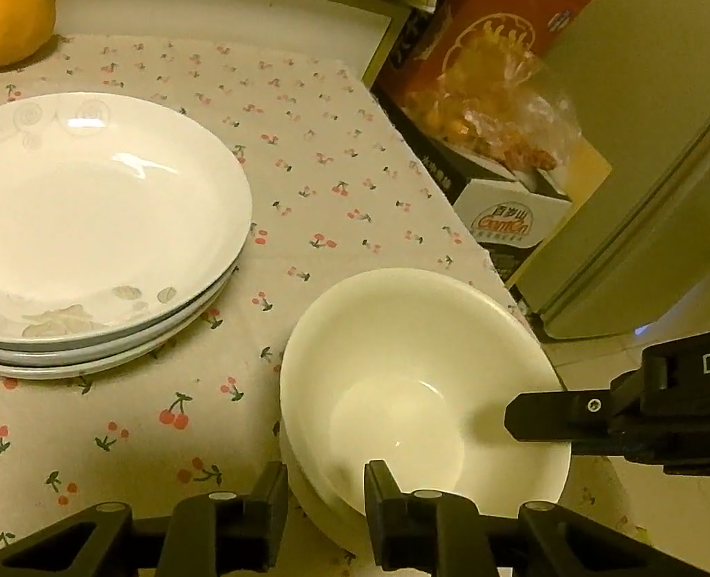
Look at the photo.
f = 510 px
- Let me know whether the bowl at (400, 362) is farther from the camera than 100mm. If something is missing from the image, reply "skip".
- yes
